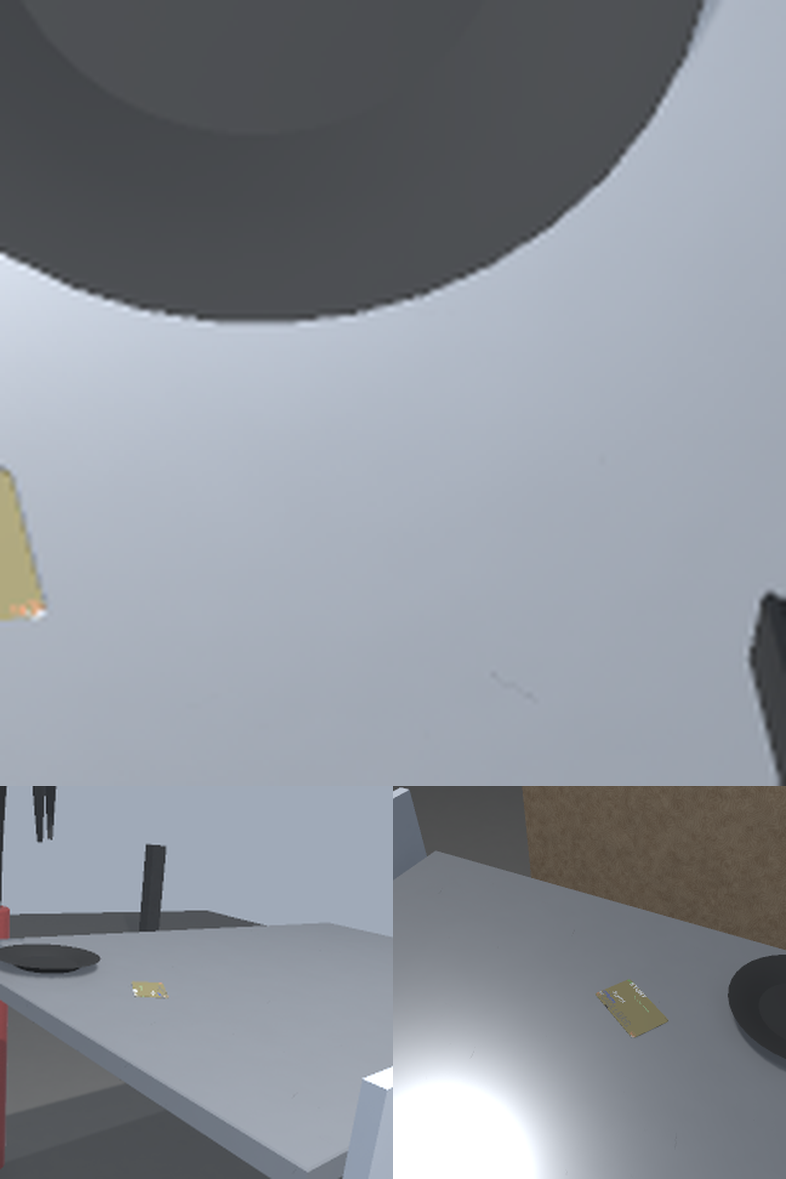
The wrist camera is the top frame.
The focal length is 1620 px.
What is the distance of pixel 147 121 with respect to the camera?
34.3 cm

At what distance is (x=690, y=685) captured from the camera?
46.2cm

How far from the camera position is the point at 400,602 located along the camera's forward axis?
43.8 centimetres

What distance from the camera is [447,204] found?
1.140 feet

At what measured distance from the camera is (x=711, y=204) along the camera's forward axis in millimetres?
365
